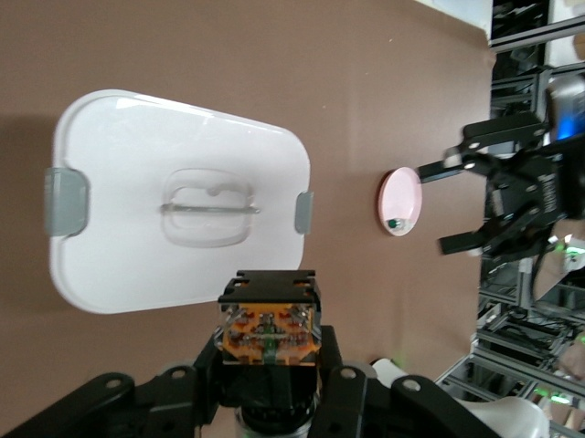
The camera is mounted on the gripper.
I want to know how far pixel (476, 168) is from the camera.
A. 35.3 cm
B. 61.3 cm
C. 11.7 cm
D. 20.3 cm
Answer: A
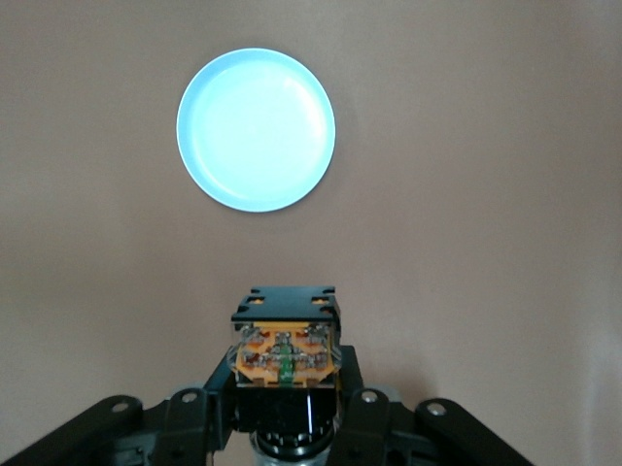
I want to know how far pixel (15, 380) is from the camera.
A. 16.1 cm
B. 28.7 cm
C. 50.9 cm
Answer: C
